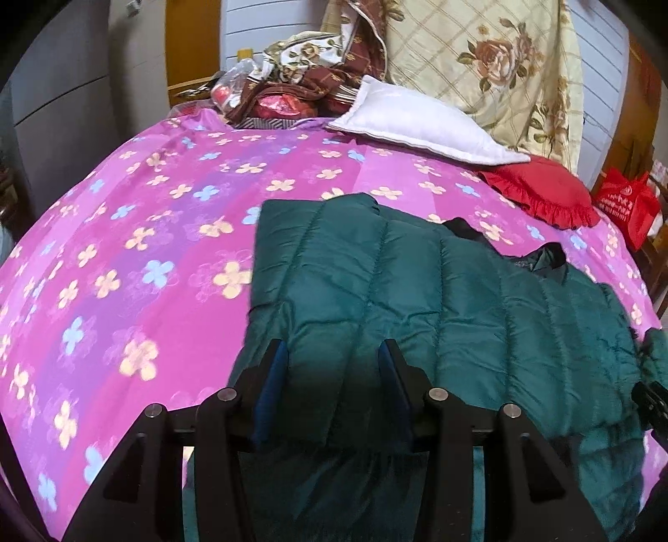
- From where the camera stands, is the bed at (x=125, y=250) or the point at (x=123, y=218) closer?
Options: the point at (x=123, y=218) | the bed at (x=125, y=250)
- the bed at (x=125, y=250)
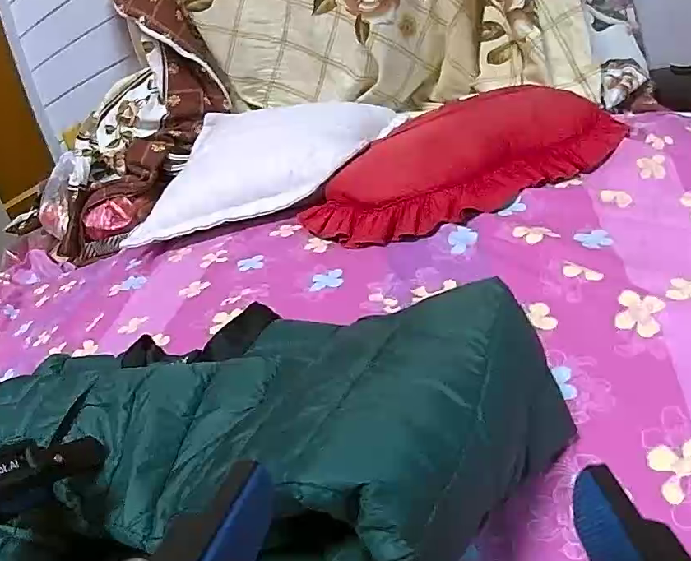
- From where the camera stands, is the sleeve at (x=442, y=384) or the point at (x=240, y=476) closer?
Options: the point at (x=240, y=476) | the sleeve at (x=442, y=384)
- the point at (x=240, y=476)
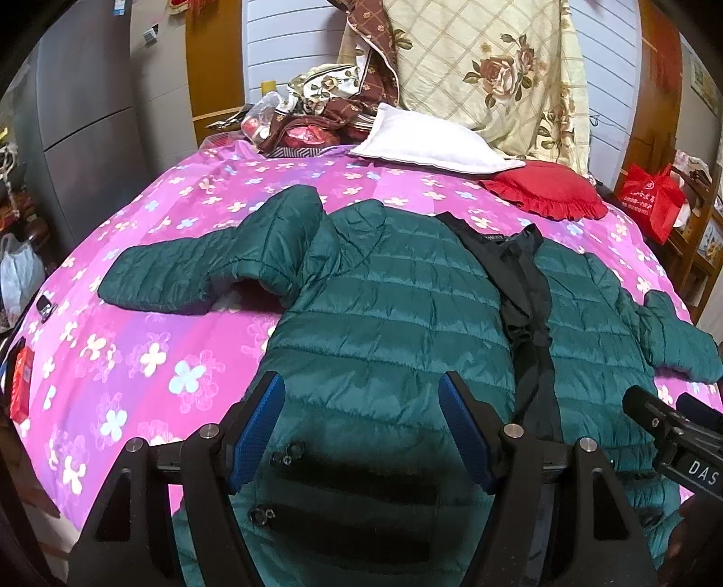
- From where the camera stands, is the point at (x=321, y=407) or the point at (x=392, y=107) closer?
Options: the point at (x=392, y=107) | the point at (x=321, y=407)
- the point at (x=321, y=407)
